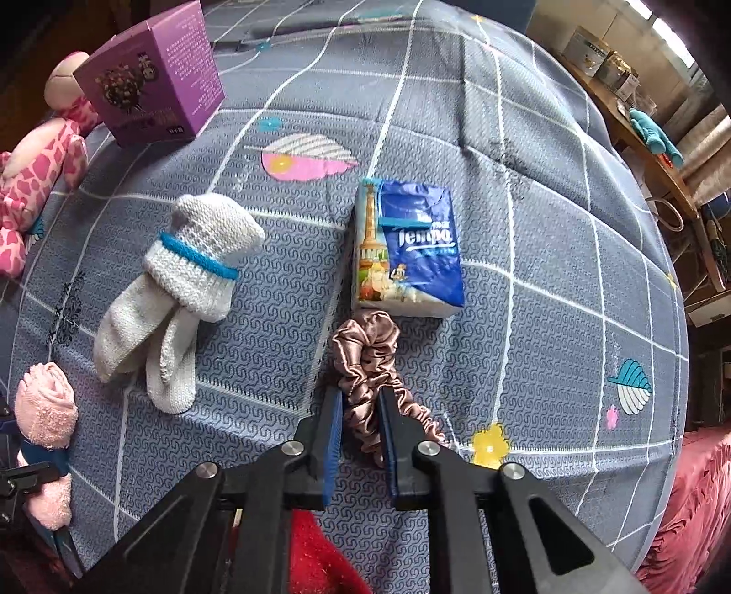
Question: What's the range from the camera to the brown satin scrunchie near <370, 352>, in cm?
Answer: Approximately 12.7cm.

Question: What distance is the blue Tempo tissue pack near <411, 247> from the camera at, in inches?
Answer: Approximately 5.1in.

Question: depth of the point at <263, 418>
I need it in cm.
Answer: Approximately 12.8cm.

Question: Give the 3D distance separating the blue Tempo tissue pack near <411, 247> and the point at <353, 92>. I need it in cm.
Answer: Approximately 18.4cm.

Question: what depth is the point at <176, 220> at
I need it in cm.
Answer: Approximately 10.7cm.

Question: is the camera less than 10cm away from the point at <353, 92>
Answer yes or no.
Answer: No.

